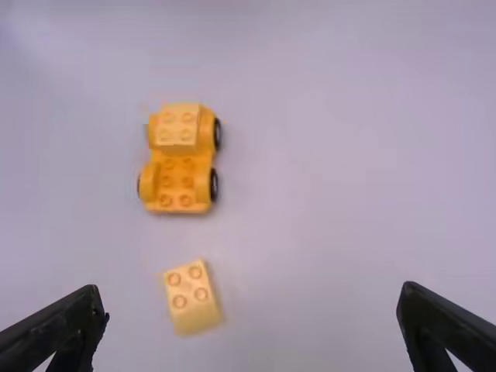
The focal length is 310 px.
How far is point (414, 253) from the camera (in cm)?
24.1
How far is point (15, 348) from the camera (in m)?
0.062
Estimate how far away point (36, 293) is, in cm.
24.0
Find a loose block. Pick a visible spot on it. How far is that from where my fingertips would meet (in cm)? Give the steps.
Where the fingertips would meet: pixel (251, 301), depth ≈ 9.5 cm
Loose block: pixel (192, 301), depth ≈ 21.7 cm
Ahead = object depth − fingertip depth = 21.7 − 9.5 = 12.2 cm
Right of the fingertips ≈ -4.1 cm
Down from the fingertips ≈ 4.5 cm
Straight-line distance = √(ahead² + right² + down²) = √(12.2² + (-4.1)² + 4.5²) = 13.6 cm
